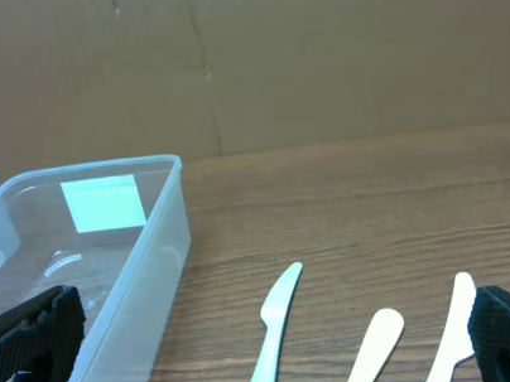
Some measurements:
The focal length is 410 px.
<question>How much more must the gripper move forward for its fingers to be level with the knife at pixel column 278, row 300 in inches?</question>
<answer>8 inches</answer>
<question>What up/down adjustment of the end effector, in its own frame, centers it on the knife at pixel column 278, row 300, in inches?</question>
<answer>7 inches down</answer>
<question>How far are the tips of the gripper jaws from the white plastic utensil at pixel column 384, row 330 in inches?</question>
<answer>10 inches</answer>
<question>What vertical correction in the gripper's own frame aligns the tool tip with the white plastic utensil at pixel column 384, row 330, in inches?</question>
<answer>7 inches down</answer>
